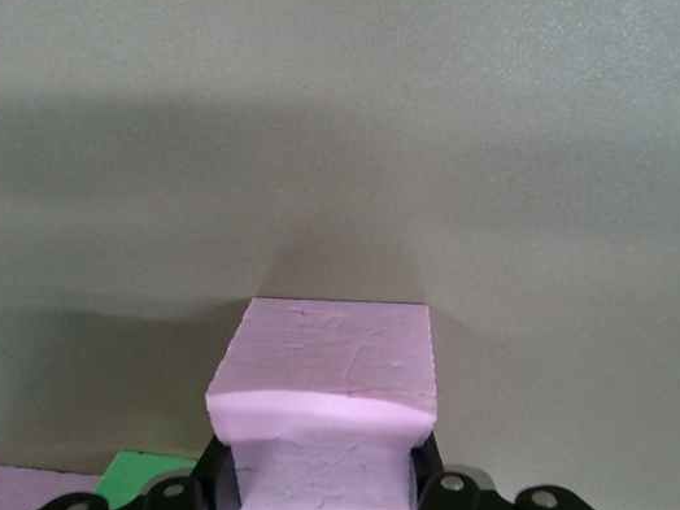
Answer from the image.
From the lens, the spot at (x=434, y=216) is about 7 in away.
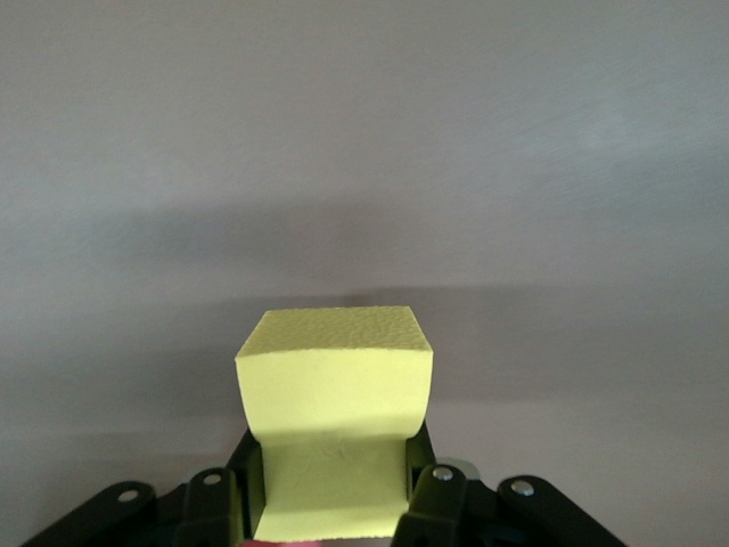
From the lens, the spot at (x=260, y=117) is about 9 in away.
